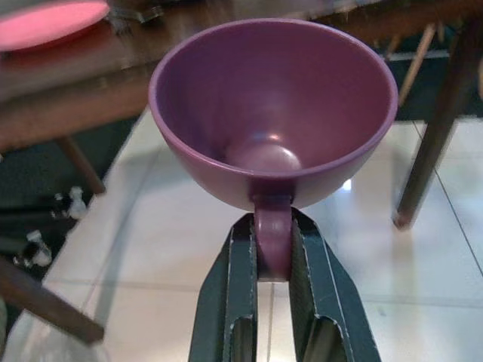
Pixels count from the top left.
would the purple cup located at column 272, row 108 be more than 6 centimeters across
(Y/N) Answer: Y
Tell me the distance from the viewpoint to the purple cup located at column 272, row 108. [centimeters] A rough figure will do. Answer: 16 centimeters
